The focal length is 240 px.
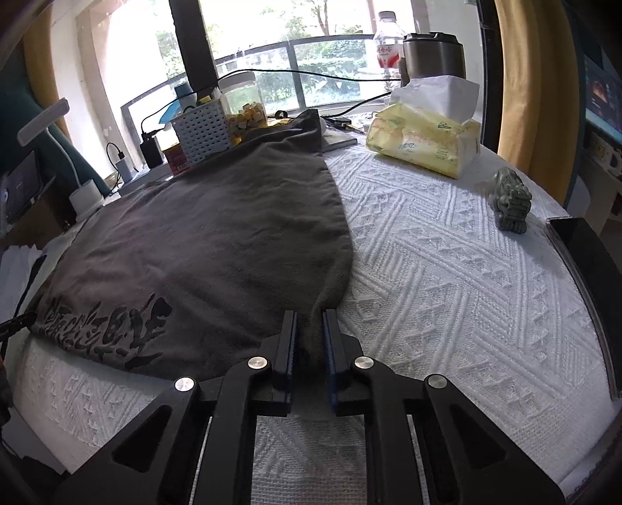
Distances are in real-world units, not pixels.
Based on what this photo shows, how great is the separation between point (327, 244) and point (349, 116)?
1.227ft

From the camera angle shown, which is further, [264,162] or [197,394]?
[264,162]

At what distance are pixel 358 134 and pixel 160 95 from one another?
2.006m

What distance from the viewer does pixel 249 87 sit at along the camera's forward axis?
1.013 feet

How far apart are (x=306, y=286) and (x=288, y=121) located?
0.306 m

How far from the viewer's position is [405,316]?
0.389 feet

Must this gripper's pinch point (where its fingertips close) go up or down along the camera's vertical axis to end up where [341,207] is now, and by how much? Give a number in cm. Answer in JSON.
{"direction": "up", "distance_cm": 7.5}

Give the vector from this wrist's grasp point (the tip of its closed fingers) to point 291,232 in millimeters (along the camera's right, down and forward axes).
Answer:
(-14, -52, 45)

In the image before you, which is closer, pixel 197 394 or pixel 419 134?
pixel 197 394

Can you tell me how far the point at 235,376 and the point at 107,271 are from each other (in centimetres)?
25.2

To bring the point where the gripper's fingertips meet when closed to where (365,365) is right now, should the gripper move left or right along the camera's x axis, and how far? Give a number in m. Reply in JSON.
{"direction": "right", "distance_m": 0.018}

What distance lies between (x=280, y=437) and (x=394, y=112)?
31.6 centimetres

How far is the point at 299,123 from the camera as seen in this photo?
308 millimetres

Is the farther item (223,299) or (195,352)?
(223,299)

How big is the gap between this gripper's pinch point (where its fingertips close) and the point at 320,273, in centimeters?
3.0

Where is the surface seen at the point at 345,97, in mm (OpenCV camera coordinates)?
(312, -1333, 1721)

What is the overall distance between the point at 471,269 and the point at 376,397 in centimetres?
11.1

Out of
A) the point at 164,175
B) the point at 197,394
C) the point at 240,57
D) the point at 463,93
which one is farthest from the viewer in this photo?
the point at 240,57

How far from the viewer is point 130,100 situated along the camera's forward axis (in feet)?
4.267

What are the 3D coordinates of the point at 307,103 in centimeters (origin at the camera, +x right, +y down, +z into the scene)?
(-0.6, -122.4, 168.8)

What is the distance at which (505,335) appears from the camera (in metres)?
0.090

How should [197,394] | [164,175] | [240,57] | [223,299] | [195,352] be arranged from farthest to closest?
[240,57]
[164,175]
[223,299]
[195,352]
[197,394]

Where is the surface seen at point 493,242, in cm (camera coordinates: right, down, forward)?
(13.4, -0.8, 13.6)

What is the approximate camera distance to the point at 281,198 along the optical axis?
0.678 ft

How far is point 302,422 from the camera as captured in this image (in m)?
0.090

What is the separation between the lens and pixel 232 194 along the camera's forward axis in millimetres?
230

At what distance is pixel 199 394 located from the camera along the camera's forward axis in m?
0.062
